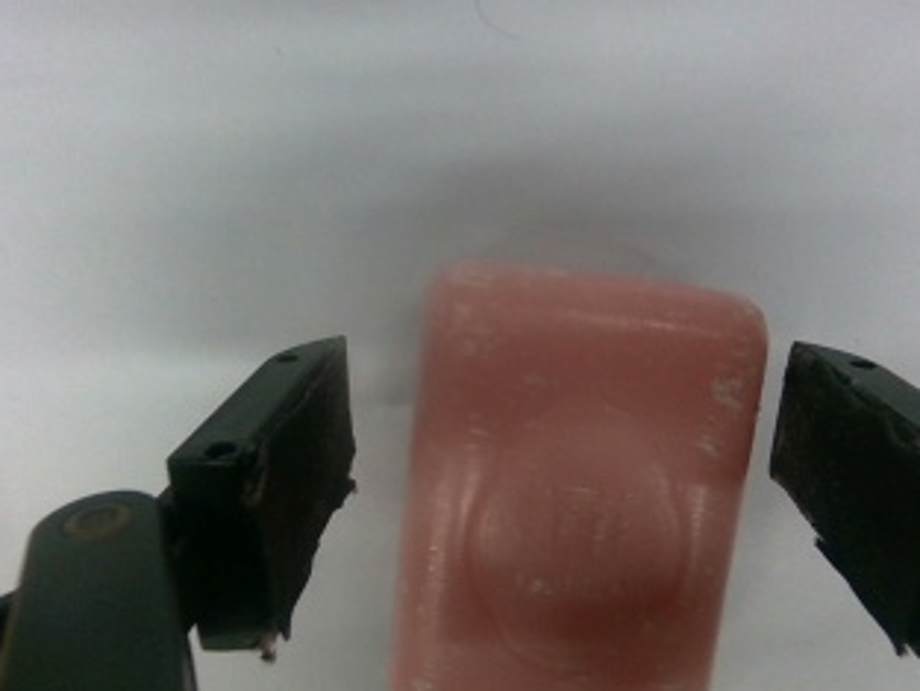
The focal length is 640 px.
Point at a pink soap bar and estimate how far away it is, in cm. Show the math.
Position in the image: (592, 371)
Edge pixels: (412, 480), (736, 514)
Size in pixels = sqrt((736 - 412)^2 + (514 - 480)^2) = 326 px
Actual size: about 5.0 cm
Distance = focal length * actual size / size in pixels = 640 * 5.0 / 326 = 9.8 cm
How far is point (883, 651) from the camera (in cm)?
13.5
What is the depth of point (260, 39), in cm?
11.1
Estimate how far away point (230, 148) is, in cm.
11.4
